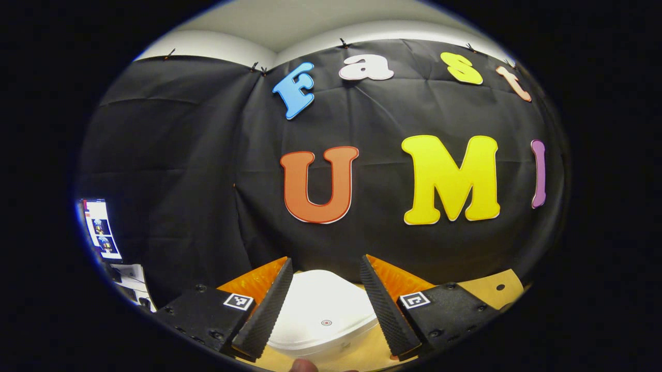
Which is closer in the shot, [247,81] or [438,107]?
[438,107]

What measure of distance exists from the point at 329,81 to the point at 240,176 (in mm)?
639

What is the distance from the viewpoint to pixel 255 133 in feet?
2.24

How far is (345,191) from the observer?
1.777 ft

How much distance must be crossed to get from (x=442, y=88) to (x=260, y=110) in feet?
2.70

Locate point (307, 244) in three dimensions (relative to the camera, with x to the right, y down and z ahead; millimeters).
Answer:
(-88, 232, 609)

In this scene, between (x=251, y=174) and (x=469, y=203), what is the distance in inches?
33.89

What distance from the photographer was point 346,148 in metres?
0.54

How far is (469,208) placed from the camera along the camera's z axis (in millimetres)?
382

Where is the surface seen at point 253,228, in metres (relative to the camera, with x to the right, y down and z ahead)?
(-0.366, 0.202, 0.714)

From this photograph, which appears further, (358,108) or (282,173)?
(282,173)

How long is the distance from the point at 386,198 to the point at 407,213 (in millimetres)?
87

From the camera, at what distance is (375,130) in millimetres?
501

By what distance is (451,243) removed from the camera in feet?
1.34

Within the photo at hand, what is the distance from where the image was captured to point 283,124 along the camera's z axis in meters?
0.65

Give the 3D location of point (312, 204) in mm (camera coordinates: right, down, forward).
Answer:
(-65, 52, 589)

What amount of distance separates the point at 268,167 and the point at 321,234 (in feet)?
1.26

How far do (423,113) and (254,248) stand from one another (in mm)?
969

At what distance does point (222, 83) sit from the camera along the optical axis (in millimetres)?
562

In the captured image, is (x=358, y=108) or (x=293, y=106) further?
(x=293, y=106)

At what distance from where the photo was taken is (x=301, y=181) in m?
0.60
